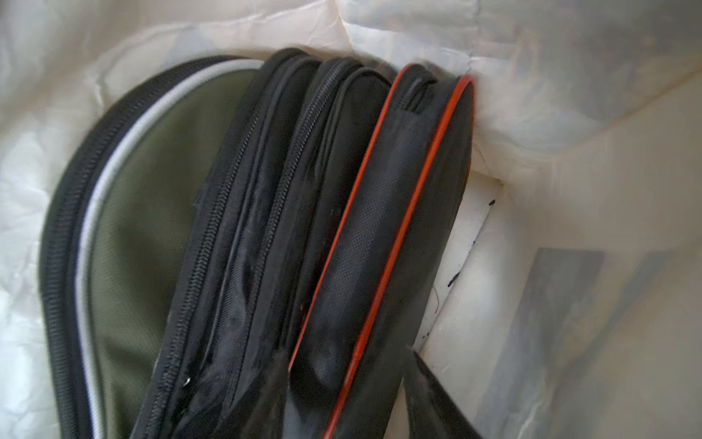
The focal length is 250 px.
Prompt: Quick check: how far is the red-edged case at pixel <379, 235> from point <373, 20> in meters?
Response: 0.091 meters.

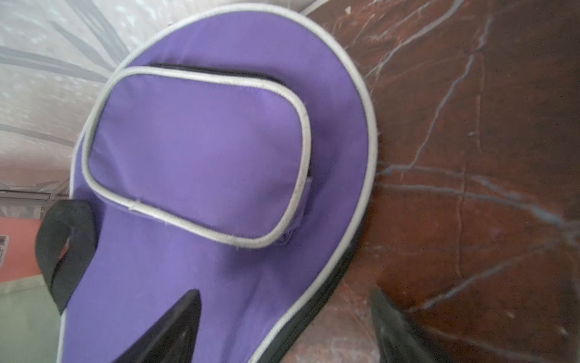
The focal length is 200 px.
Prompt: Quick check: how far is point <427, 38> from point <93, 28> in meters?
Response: 0.249 meters.

